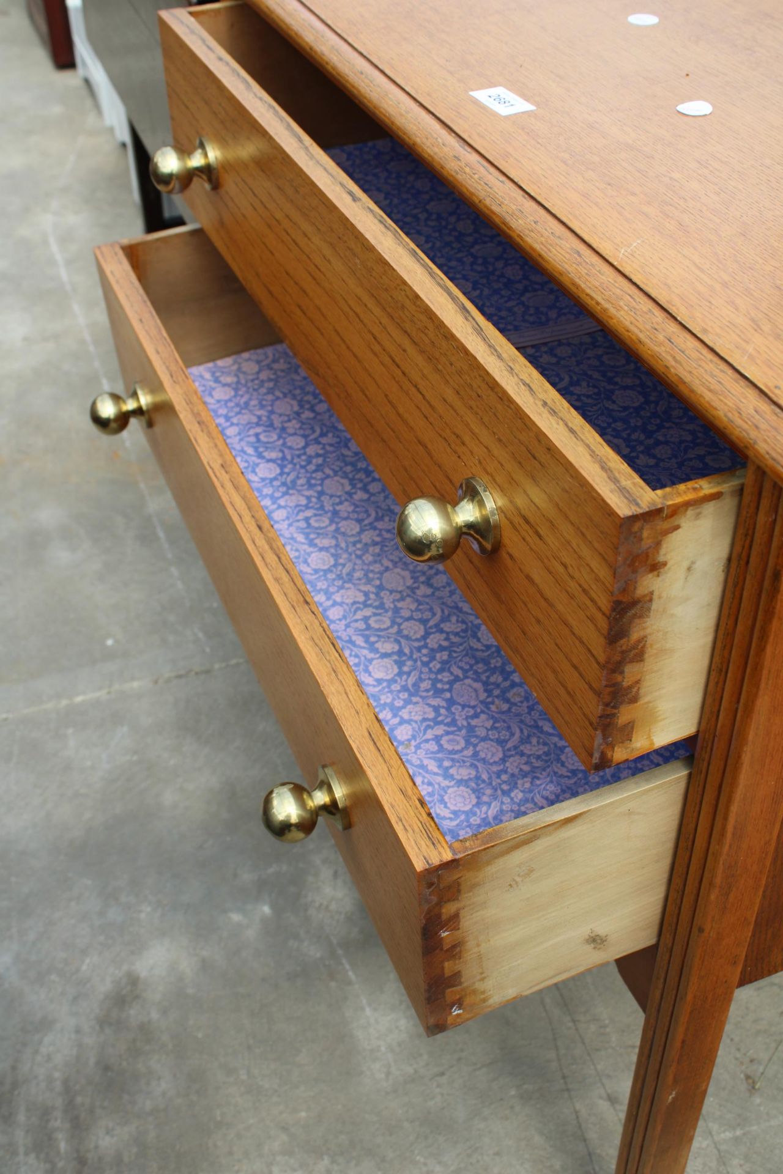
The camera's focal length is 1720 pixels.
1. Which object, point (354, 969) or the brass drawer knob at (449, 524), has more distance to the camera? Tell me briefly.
Point (354, 969).
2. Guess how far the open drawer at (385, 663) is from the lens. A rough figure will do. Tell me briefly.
1146 mm, roughly.
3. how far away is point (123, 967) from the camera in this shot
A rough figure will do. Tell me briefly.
Estimated at 1395 mm.
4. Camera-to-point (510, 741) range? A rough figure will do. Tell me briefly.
About 1080 mm from the camera.
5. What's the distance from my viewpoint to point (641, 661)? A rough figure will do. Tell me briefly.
854 mm.
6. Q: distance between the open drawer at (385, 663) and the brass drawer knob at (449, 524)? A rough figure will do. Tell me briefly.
Roughly 250 mm in a straight line.
